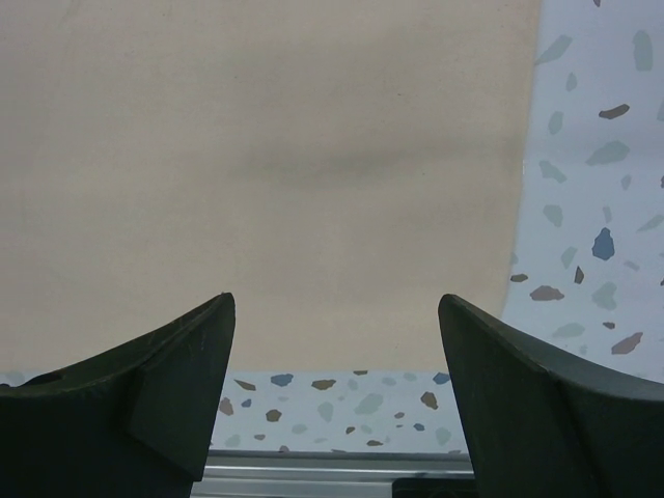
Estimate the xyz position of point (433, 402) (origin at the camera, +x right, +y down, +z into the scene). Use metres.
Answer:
(0.071, 0.113, 0.313)

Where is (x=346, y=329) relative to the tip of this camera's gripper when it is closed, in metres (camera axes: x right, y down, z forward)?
(0.005, 0.033, 0.135)

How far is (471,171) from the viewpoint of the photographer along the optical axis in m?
0.225

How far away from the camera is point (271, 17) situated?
0.197m

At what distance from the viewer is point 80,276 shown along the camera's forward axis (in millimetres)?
279

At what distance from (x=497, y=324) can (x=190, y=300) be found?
22.5 cm

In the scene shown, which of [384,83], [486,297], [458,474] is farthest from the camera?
[458,474]

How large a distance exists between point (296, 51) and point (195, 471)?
0.614ft

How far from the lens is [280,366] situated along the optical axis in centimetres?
30.7

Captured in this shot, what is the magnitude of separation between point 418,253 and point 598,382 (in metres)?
0.183

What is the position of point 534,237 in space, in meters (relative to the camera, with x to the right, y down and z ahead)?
(0.116, -0.011, 0.243)

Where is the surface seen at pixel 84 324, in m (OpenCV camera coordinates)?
(-0.190, 0.051, 0.300)

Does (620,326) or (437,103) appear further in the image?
(620,326)

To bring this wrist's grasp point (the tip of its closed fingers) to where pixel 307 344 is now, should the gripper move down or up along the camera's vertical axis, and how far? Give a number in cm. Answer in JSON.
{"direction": "down", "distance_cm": 4.6}

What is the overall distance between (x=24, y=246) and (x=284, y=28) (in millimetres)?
225

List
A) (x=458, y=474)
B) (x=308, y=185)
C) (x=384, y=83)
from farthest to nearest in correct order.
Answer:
(x=458, y=474) → (x=308, y=185) → (x=384, y=83)

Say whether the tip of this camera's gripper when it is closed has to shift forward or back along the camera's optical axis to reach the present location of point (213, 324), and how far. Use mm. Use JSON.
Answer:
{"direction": "back", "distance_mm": 26}

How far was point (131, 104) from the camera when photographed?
0.221 m

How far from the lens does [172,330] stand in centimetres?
10.6

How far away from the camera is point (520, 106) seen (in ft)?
0.682

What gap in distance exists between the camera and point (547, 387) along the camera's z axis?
0.073m

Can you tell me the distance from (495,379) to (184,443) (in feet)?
0.256

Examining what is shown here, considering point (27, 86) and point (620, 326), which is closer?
point (27, 86)

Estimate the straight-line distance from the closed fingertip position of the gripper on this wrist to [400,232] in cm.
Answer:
10.8

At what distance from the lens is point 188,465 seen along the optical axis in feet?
0.342

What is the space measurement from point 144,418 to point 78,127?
8.37 inches
